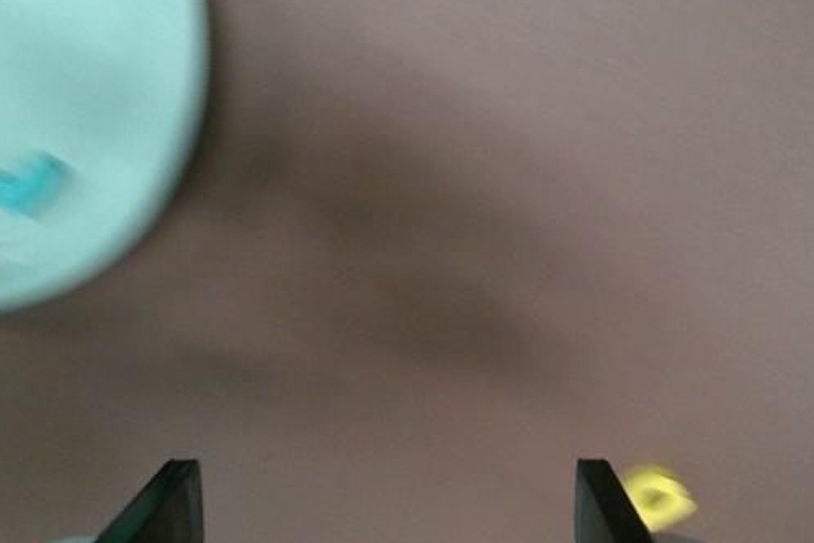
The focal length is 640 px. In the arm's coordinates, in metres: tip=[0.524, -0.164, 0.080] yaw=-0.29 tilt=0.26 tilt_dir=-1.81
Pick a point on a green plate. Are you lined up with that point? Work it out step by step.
Green plate: pixel (56, 13)
Spot straight below the gripper: (399, 316)
Error right in the image ~ -0.109 m
Error up in the image ~ 0.114 m
Image right, in the arm's axes = (cos(yaw), sin(yaw)) = (cos(-0.29), sin(-0.29)) = (0.958, -0.286)
Image up, in the arm's axes = (-sin(yaw), cos(yaw)) = (0.286, 0.958)
Move = error right * image right + error up * image up = -0.109 * (0.958, -0.286) + 0.114 * (0.286, 0.958) = (-0.072, 0.140) m
Target = tip + move = (0.524, -0.164) + (-0.072, 0.140) = (0.452, -0.024) m
Length of the move = sqrt((-0.072)**2 + 0.140**2) = 0.157 m
Lined up (within 0.02 m)? 0.157 >= 0.02, so no
